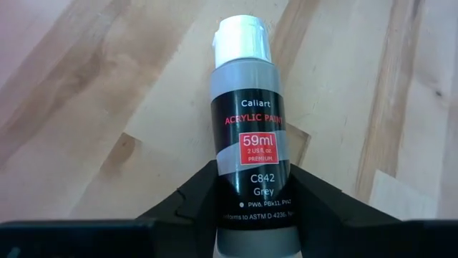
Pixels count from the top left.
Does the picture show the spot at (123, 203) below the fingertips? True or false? true
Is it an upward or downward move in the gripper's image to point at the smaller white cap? up
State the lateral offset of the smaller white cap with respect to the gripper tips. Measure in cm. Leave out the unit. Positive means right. -0.6
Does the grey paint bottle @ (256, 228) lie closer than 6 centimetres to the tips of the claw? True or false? true
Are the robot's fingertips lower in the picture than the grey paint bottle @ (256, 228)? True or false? false
